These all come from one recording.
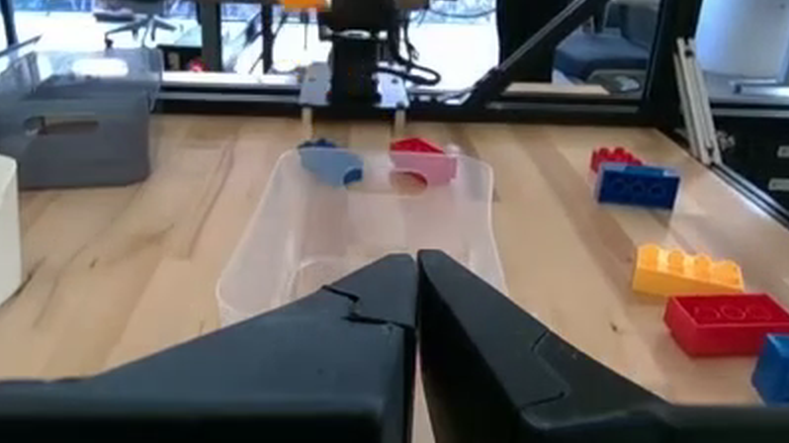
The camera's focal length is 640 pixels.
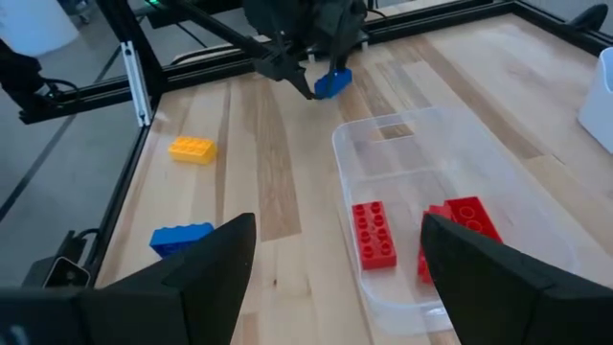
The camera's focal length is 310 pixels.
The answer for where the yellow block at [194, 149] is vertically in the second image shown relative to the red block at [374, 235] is up.
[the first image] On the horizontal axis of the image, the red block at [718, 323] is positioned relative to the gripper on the right.
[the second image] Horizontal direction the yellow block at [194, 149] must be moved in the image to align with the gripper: right.
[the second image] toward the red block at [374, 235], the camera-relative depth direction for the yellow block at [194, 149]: closer
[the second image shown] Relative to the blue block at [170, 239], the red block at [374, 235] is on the right in the image.
